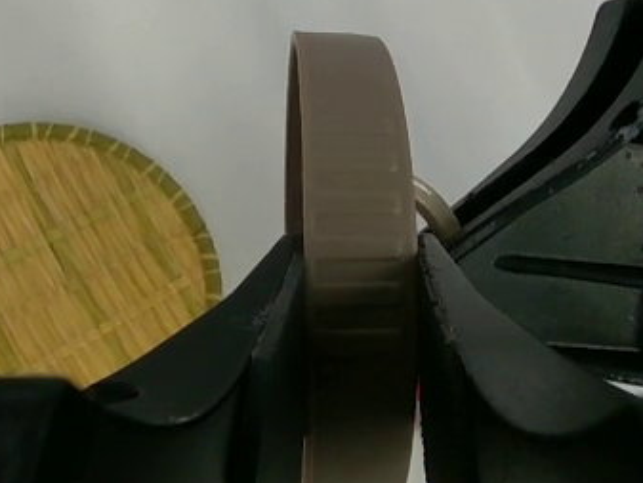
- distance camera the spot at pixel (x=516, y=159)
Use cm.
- 21 cm
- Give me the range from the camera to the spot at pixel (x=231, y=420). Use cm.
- 7 cm
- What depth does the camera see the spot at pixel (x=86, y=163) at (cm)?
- 40 cm
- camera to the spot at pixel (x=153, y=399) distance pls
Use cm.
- 7 cm
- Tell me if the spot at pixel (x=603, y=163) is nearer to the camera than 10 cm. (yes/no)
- No
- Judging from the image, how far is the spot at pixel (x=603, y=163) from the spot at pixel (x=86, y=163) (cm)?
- 30 cm
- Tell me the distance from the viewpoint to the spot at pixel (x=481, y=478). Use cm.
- 6 cm
